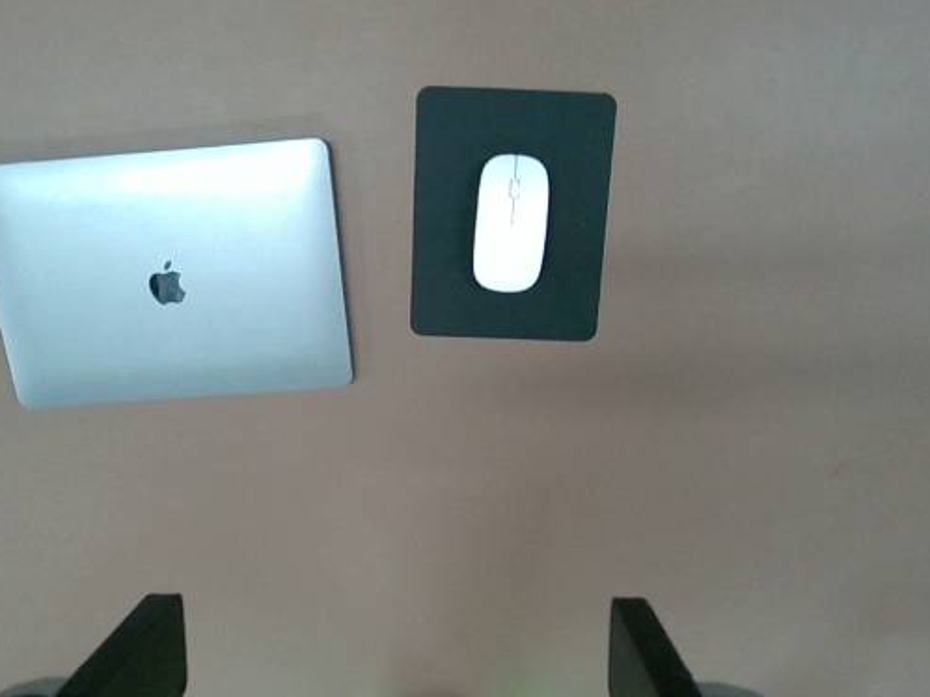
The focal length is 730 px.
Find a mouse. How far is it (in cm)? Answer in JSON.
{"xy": [513, 187], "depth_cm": 59.0}
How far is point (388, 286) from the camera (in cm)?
63.2
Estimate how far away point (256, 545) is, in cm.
69.3
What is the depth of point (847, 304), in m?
0.64
